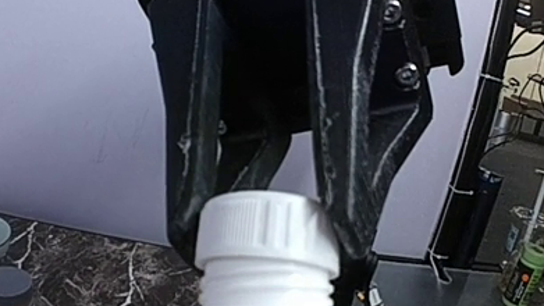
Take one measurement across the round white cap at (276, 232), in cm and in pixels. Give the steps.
True size ≈ 2.6 cm
Opposite edges: (199, 227), (333, 236)
Size in pixels = √((333 − 199)² + (236 − 227)²) = 134 px
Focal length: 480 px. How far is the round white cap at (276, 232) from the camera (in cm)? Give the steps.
Distance = focal length × true size ÷ size in pixels = 480 × 2.6 ÷ 134 = 9.3 cm
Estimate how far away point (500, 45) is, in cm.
70.4
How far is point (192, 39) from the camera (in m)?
0.121
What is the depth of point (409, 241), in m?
0.836
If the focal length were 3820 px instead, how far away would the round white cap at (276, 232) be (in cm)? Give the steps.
Distance = focal length × true size ÷ size in pixels = 3820 × 2.6 ÷ 134 = 74.1 cm
